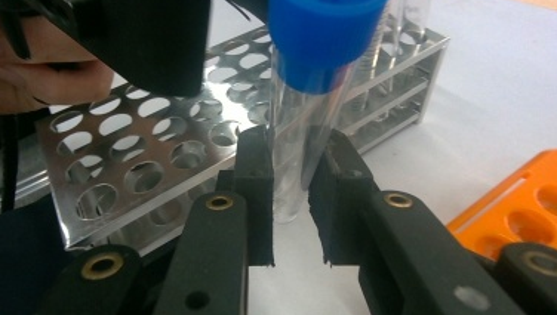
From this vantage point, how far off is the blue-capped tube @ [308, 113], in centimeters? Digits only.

5.5

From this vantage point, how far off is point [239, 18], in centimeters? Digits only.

39.9

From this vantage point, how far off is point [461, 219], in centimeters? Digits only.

15.3

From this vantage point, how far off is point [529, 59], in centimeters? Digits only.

30.5

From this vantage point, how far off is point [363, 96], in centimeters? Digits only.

21.0

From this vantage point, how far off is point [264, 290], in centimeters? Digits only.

18.3

